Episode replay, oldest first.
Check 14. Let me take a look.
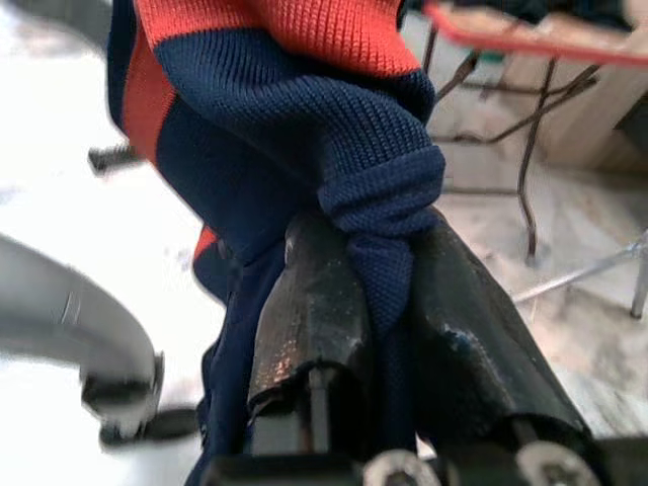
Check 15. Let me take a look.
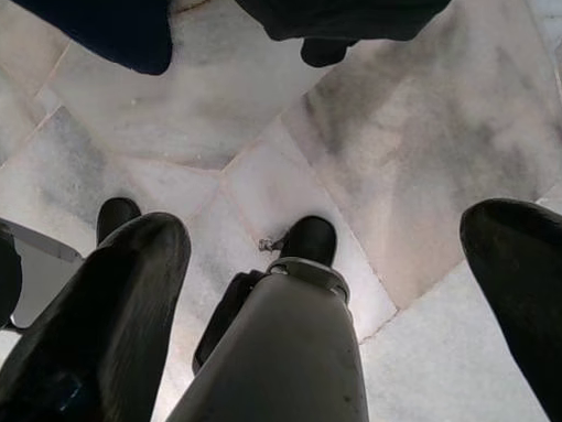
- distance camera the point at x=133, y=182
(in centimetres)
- About 62.6 centimetres.
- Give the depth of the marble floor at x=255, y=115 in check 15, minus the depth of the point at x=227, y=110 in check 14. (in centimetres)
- 53.9 centimetres.
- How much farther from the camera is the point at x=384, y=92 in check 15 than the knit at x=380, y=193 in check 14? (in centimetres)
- 53.6 centimetres.
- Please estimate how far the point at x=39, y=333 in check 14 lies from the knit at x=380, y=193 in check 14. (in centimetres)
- About 39.4 centimetres.
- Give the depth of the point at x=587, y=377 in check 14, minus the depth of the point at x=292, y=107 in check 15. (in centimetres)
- 46.4 centimetres.
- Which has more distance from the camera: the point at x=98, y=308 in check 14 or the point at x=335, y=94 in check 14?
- The point at x=98, y=308 in check 14.
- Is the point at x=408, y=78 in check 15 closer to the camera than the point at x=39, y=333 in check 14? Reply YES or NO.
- NO.
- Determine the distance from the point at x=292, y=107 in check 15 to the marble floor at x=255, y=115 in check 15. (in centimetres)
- About 5.2 centimetres.
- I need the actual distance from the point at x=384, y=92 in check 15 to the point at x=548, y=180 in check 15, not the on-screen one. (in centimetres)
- About 24.2 centimetres.
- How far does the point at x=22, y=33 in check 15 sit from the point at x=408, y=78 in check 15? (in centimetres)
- About 54.9 centimetres.
